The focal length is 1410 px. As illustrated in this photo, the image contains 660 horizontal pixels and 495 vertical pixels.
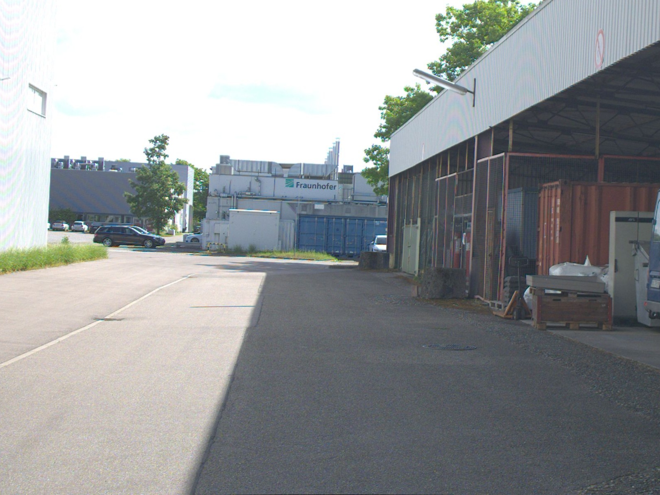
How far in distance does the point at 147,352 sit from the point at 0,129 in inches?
1204

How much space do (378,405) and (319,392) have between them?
1111 mm

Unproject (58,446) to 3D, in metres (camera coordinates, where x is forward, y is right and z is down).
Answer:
(10.02, -1.93, 1.40)

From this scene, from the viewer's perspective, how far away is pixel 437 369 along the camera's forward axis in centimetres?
1592

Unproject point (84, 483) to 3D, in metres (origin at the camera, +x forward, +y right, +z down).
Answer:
(8.51, -1.48, 1.41)

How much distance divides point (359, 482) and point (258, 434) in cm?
199

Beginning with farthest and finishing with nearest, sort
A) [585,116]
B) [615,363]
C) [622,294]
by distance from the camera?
[585,116] → [622,294] → [615,363]

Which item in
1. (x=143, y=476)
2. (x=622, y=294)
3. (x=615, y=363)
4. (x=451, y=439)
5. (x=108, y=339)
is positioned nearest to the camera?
(x=143, y=476)

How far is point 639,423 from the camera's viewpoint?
11.8m

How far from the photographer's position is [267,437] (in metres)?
10.5

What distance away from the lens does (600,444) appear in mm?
10496

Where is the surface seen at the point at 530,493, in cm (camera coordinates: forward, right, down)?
(846, 120, 146)

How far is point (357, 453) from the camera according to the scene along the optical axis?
9.83 m

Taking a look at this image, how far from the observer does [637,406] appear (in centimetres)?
1286

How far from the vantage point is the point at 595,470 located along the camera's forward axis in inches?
367

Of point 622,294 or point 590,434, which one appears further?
point 622,294

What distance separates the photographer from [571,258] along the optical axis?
27.0 m

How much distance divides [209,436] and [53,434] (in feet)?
3.84

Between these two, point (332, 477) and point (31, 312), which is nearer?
point (332, 477)

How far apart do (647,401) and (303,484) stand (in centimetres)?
553

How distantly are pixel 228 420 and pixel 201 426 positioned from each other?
41 cm

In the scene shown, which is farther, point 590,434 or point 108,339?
point 108,339

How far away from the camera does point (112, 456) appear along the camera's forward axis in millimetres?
9507
